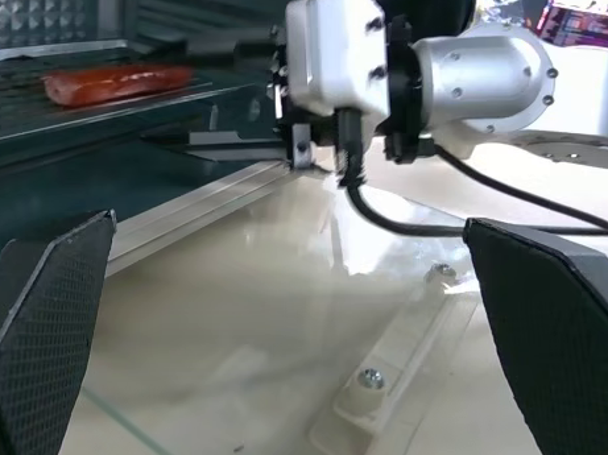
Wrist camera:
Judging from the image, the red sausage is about 9.9 cm long.
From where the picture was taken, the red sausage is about 31.9 cm away.
